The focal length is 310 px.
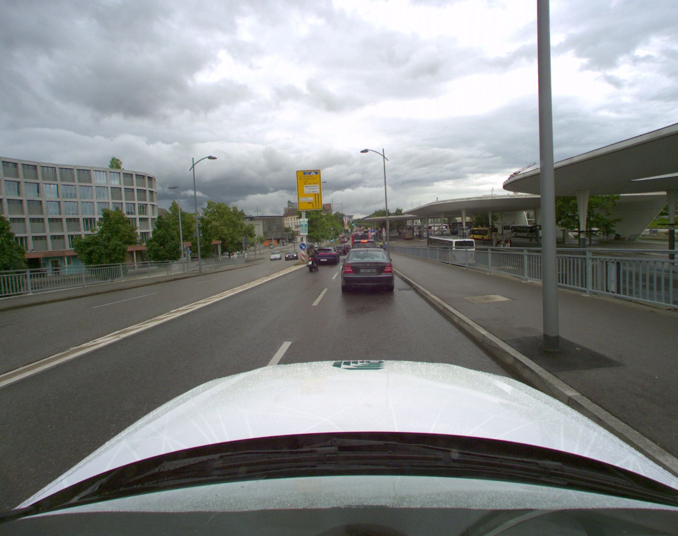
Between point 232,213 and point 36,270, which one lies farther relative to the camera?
point 232,213

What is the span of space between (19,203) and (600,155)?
91.0 m

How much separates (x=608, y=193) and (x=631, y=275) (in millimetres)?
27967

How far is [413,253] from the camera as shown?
2710 cm

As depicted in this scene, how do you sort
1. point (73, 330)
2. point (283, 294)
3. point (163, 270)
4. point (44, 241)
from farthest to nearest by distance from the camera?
point (44, 241), point (163, 270), point (283, 294), point (73, 330)

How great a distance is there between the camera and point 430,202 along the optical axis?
42.3 meters

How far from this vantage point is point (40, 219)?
219ft

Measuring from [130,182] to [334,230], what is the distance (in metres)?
52.9

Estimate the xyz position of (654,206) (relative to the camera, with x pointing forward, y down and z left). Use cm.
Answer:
(4511, -926, -4884)

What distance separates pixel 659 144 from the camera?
32.1 feet

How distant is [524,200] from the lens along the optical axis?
3560 centimetres

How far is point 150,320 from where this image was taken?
7.06 m

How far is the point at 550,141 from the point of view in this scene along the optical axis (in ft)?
11.4

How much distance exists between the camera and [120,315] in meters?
8.02

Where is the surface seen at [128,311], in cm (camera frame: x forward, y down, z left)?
(850, 110, 543)

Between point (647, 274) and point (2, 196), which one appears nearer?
point (647, 274)

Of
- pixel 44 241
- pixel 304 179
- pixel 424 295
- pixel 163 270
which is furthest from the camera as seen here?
pixel 44 241

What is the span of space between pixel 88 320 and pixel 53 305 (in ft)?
15.2

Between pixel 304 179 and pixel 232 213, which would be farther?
pixel 232 213

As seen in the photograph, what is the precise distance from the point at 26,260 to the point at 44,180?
74390mm

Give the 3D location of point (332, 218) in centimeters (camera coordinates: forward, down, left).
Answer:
(6833, -1084, 127)

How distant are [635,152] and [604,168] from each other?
2537mm

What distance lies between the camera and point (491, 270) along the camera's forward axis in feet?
36.8
